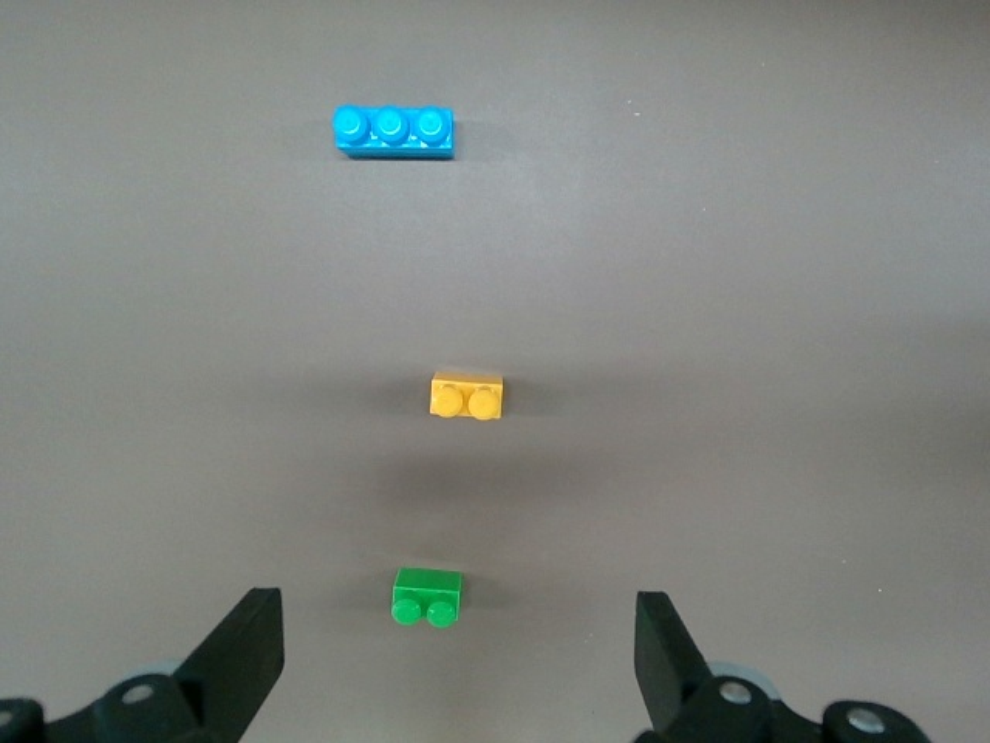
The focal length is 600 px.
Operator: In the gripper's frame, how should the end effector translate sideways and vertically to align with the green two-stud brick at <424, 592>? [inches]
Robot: left: 2.4 inches, down: 6.8 inches
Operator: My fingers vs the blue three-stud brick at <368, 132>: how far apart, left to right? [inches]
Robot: left: 3.8 inches
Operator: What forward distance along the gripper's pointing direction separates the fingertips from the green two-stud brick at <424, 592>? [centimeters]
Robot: 38.6 centimeters
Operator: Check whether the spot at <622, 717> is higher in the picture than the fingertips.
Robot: no
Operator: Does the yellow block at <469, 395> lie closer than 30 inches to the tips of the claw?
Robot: yes
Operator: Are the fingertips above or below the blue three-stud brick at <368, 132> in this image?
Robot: below
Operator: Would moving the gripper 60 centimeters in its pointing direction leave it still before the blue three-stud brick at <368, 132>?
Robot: no
